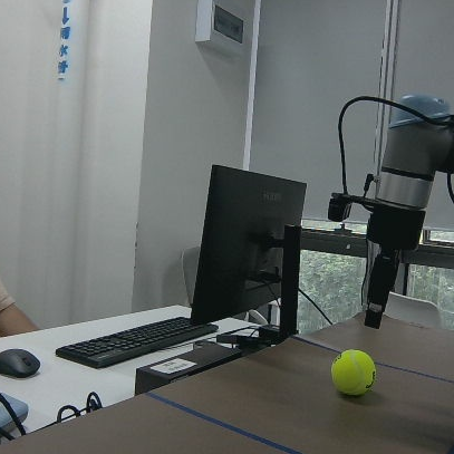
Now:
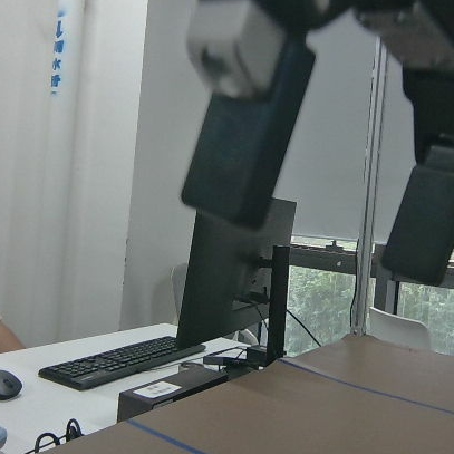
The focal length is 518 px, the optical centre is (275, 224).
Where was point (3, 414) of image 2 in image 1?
[24, 390]
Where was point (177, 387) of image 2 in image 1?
[193, 363]
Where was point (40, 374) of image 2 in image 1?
[57, 353]
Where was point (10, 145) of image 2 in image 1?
[20, 132]
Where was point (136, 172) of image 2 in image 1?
[145, 157]
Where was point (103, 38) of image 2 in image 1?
[109, 23]
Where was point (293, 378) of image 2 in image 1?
[306, 354]
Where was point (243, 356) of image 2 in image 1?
[256, 335]
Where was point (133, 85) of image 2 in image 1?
[140, 70]
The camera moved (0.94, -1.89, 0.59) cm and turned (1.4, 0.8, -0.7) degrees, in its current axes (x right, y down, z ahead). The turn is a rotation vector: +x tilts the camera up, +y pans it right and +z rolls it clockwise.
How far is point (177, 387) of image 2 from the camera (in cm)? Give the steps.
Same point in image 1: (193, 363)
Lens distortion: small
With the camera's turn undone = (193, 363) rotated by (-1.4, -0.8, 0.7) degrees = (183, 376)
Disparity in y = 376 − 387 = -11 px
Pixels from centre = 376 − 224 = 152 px
Depth = (focal length × move down − pixels from centre × move ahead) ÷ disparity = (518 × (-1.89) − 152 × 0.59) ÷ (-11) = (-979.02 − 89.68) ÷ (-11) = -1068.7 ÷ (-11) = 97.2 cm
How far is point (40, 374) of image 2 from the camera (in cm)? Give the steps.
Same point in image 1: (57, 353)
Lens distortion: small
With the camera's turn undone = (57, 353) rotated by (-1.4, -0.8, 0.7) degrees = (45, 365)
Disparity in y = 365 − 374 = -9 px, too small to triangulate
Estimated depth ≈ 112.9 cm
